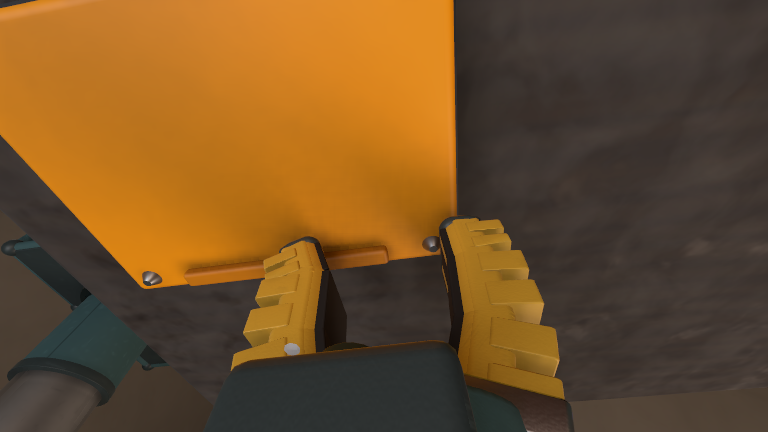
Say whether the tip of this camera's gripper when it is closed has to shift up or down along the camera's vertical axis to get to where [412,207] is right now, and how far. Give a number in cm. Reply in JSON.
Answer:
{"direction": "up", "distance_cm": 2.7}

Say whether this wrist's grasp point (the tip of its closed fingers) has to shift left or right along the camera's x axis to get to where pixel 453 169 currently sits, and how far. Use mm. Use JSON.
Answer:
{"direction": "right", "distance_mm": 28}

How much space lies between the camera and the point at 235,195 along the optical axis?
12.7cm

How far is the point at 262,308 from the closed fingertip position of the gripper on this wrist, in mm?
53

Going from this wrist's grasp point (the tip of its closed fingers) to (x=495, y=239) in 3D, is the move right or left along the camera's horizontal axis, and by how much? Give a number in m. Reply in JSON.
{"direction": "right", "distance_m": 0.040}

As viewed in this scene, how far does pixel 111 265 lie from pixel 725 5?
0.429m

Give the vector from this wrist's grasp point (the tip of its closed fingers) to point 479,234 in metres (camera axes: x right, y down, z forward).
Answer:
(0.036, -0.016, -0.016)

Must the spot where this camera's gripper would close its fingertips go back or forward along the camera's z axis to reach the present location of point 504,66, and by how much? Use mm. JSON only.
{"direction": "forward", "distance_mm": 29}

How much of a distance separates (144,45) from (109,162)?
5.3 centimetres

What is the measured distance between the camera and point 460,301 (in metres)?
0.091

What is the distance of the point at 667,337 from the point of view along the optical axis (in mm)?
303

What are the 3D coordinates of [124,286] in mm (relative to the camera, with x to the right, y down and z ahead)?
(-227, 62, 254)

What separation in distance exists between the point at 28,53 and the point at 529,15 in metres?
0.201

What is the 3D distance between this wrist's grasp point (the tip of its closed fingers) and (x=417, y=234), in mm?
24

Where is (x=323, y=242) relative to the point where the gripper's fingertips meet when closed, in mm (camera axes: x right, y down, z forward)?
(-31, -10, 15)

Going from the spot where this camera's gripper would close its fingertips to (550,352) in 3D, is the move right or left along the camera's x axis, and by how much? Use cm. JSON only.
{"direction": "right", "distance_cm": 3.9}

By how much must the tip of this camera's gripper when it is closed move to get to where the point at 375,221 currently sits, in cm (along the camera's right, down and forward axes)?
(-0.5, -2.1, 0.8)

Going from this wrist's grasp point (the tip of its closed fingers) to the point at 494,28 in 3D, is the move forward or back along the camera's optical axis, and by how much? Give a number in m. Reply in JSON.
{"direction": "forward", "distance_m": 0.019}

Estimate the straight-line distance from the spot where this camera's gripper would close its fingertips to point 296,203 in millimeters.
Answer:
50

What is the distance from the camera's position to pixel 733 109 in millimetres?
171
